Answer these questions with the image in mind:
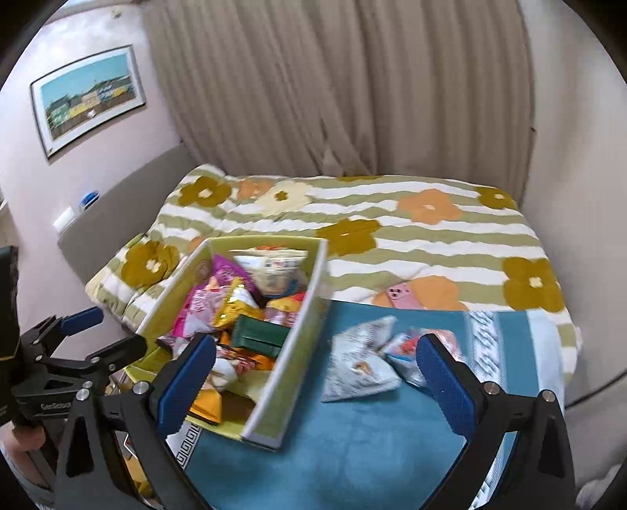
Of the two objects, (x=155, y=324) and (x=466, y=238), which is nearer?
(x=155, y=324)

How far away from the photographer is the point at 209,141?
4.366ft

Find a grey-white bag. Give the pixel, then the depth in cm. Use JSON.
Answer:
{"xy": [357, 365], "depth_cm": 28.0}

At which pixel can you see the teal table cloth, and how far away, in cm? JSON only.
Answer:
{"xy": [353, 451], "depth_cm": 25.0}

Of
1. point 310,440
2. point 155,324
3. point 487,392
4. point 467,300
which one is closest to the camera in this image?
point 487,392

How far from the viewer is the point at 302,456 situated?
254mm

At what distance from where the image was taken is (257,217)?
3.551ft

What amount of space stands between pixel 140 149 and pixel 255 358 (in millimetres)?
1490

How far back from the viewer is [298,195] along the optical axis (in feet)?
3.68

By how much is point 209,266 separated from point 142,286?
24.39 inches

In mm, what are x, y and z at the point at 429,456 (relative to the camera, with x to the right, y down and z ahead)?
(153, 250, 218)

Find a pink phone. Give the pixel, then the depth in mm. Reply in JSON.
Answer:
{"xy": [404, 296], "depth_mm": 650}

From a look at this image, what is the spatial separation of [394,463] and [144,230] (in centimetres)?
141.6

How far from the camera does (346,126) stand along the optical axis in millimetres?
1080

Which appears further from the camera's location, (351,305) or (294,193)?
(294,193)

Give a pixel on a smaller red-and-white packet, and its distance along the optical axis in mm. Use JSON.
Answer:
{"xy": [408, 347], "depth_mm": 275}

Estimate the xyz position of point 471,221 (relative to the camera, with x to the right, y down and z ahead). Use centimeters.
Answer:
(63.3, -19.0, 80.6)

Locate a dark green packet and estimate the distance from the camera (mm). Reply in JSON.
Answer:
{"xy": [259, 336], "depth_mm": 310}

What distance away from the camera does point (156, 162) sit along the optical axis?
1.14 metres

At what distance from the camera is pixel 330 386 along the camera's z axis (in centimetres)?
30.0

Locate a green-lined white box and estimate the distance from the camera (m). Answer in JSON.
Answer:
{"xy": [302, 326], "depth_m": 0.274}

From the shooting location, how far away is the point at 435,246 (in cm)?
75.8

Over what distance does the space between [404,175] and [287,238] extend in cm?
107.0
